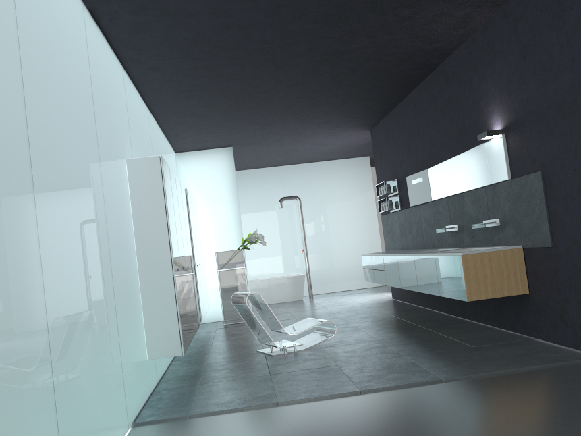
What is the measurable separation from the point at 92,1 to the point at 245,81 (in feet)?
10.8

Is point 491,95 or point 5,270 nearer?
point 5,270

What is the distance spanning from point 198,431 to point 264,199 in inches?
488

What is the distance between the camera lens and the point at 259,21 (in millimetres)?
6308

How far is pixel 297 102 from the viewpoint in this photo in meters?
10.0

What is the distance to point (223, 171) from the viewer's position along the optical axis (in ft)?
43.2

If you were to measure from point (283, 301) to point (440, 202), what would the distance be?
7.21 metres

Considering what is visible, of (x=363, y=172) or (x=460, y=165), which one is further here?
(x=363, y=172)

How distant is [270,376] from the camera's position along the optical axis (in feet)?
21.7

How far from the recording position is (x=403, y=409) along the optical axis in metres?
4.81

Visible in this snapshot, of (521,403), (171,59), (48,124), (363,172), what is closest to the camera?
(48,124)

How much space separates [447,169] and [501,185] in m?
1.74

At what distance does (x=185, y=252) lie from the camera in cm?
824

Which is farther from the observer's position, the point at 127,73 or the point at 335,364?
the point at 127,73

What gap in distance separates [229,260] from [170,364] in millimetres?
4280

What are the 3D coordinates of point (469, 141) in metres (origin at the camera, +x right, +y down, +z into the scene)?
(2.41, -1.03, 8.13)

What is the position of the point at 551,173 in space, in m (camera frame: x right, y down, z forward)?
(2.67, -0.45, 6.17)

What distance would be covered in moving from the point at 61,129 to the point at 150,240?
8.49ft

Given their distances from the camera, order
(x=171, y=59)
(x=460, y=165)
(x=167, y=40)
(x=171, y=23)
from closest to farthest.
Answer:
(x=171, y=23)
(x=167, y=40)
(x=171, y=59)
(x=460, y=165)

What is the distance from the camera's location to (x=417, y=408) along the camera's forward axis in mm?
4788

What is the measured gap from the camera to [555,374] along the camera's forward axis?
5319 millimetres

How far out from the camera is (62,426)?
3.39 meters

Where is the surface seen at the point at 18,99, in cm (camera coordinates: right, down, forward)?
(-151, -66, 331)
